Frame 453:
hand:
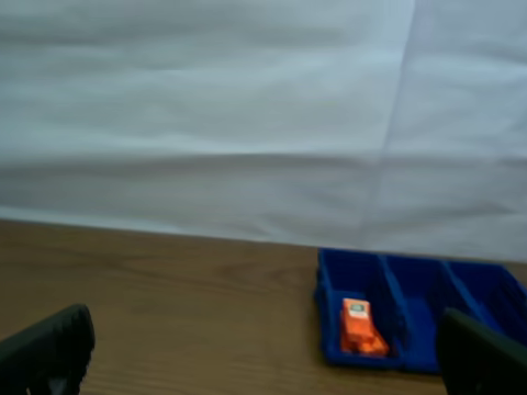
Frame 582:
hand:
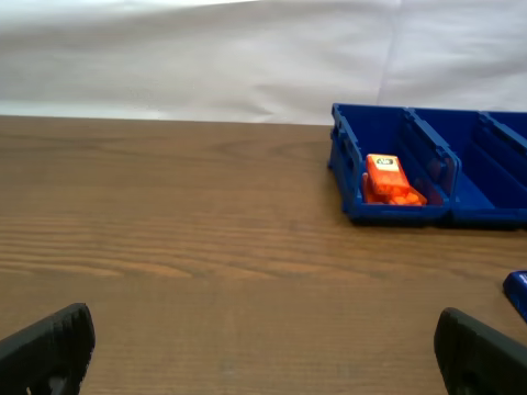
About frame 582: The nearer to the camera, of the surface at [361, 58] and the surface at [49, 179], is the surface at [49, 179].
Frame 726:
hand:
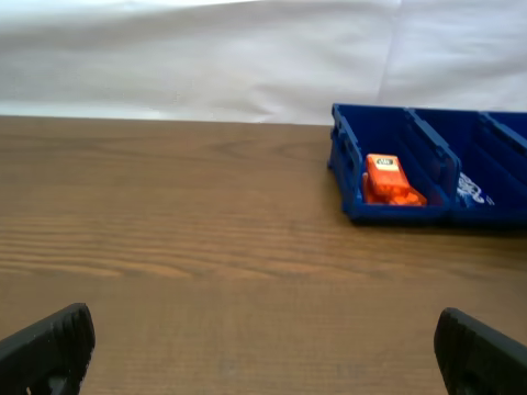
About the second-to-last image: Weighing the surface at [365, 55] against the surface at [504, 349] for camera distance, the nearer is the surface at [504, 349].
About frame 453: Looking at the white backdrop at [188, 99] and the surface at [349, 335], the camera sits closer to the surface at [349, 335].
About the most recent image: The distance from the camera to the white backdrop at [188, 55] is 53.0 cm.
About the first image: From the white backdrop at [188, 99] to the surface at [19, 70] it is 27.6 cm.
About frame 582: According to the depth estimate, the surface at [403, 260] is 34.3 cm from the camera.
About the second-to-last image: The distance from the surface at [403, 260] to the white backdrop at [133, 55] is 46.8 cm.
